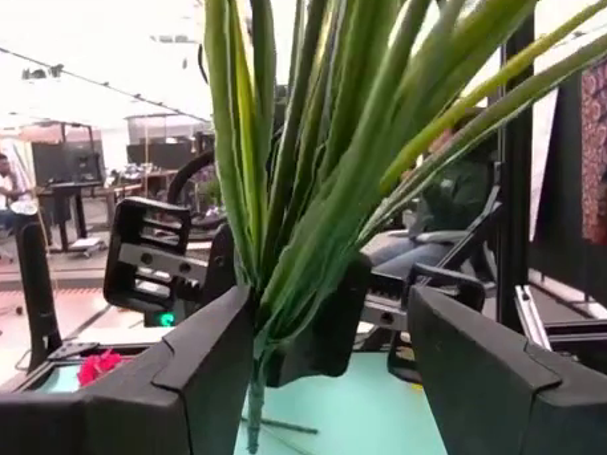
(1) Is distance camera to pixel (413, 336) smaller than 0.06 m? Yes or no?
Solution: No
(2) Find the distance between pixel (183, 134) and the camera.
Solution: Approximately 5119 mm
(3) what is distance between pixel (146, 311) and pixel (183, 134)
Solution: Approximately 5218 mm
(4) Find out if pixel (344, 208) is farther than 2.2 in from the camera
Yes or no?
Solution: Yes
